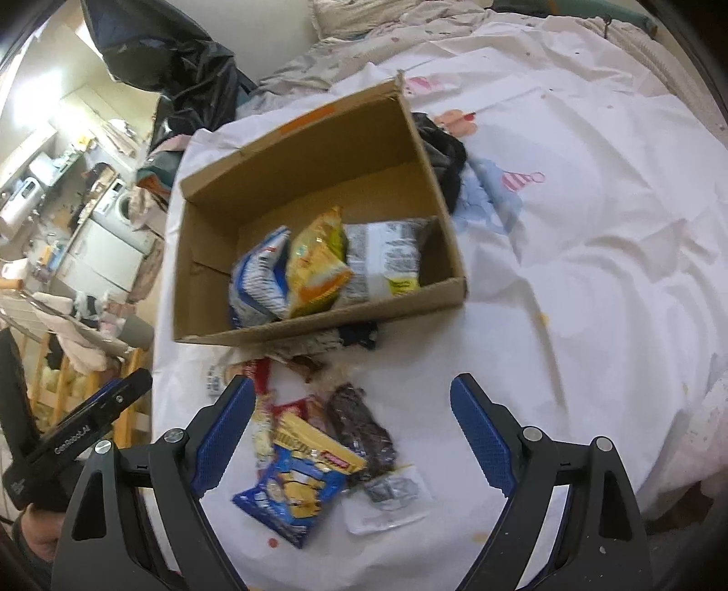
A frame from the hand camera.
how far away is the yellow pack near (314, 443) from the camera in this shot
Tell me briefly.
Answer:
Maybe 19.6 cm.
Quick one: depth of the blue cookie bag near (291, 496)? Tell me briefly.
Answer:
Roughly 17.3 cm.
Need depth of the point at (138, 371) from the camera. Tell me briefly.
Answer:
Close to 16.3 cm.
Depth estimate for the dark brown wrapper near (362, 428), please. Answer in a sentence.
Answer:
The depth is 21.3 cm.
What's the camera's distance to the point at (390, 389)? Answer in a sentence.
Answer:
It's roughly 22.7 cm from the lens.
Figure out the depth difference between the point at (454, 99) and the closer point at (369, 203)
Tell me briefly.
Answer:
by 7.1 cm
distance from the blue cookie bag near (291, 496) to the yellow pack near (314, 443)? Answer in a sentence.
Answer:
I get 4.8 cm.
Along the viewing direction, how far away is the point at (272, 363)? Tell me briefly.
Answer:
Roughly 29.2 cm.
